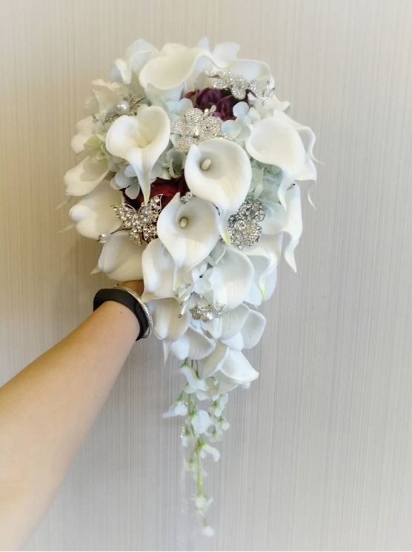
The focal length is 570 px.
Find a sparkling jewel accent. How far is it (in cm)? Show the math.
Location: (238, 84)
Edges: (205, 73), (271, 95)
Apparent span = sqrt((271 - 205)^2 + (95 - 73)^2) = 70 px
True span: about 7.4 cm
Distance = focal length * true span / apparent span = 570 * 7.4 / 70 = 60.3 cm
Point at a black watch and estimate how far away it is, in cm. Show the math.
Location: (126, 302)
Edges: (98, 290), (148, 322)
Apparent span = sqrt((148 - 98)^2 + (322 - 290)^2) = 59 px
True span: about 6.7 cm
Distance = focal length * true span / apparent span = 570 * 6.7 / 59 = 64.7 cm
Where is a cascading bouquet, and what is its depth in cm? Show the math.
Location: (194, 212)
Edges: (179, 45), (209, 530)
Apparent span = sqrt((209 - 179)^2 + (530 - 45)^2) = 486 px
True span: about 51.6 cm
Distance = focal length * true span / apparent span = 570 * 51.6 / 486 = 60.5 cm
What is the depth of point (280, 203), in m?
0.610
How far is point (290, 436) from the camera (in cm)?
84.4
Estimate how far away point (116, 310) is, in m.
0.640
